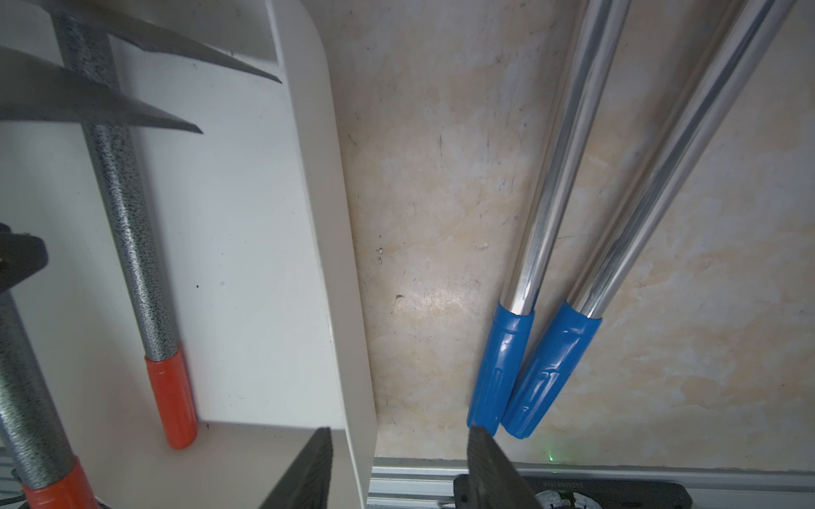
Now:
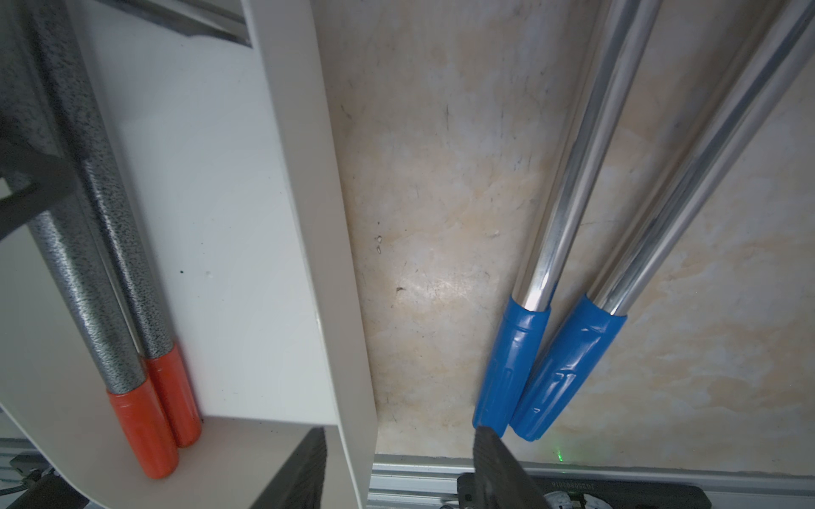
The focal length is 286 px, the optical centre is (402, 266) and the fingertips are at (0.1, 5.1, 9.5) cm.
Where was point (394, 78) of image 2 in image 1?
[395, 112]
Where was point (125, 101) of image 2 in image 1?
[157, 131]
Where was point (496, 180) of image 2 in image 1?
[484, 199]
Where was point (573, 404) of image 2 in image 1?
[559, 403]
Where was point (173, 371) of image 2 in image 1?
[175, 375]
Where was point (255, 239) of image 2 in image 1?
[268, 251]
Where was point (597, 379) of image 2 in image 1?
[580, 380]
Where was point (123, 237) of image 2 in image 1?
[142, 249]
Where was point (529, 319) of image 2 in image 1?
[516, 322]
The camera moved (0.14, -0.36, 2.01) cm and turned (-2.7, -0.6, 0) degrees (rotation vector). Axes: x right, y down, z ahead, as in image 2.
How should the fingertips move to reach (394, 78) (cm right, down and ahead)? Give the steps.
Same point in image 1: (395, 112)
Lens distortion: small
With the camera's turn undone = (395, 112) rotated by (2.7, 0.6, 0) degrees = (398, 94)
Parallax in y = 94 - 78 = 16 px
Pixels from centre = 94 - 266 = -172 px
Depth = (focal length × move down - pixels from centre × move ahead) / parallax = (286 × (-0.36) - (-172) × 2.01) / 16 = (-102.96 - (-345.72)) / 16 = 242.76 / 16 = 15.2 cm
Right of the camera ≈ -0.4 cm
Down from the camera ≈ -9.3 cm
Offset = (right, down, depth) - fingertips = (-0.4, -9.3, 15.2) - (0.1, 5.1, 9.5) = (-0.5, -14.4, 5.7) cm
Between the fingers? no
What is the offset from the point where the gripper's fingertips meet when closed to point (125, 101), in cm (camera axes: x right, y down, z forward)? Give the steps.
Same point in image 1: (157, 131)
Lens distortion: small
With the camera's turn undone = (157, 131) rotated by (2.7, 0.6, 0) degrees = (156, 115)
Parallax in x = 156 - 125 = 31 px
Pixels from centre = 156 - 402 = -246 px
Depth = (focal length × move right - pixels from centre × move ahead) / parallax = (286 × 0.14 - (-246) × 2.01) / 31 = (40.04 - (-494.46)) / 31 = 534.5 / 31 = 17.2 cm
Right of the camera ≈ -16.7 cm
Down from the camera ≈ -9.3 cm
Offset = (right, down, depth) - fingertips = (-16.7, -9.3, 17.2) - (0.1, 5.1, 9.5) = (-16.8, -14.4, 7.7) cm
Between the fingers? no
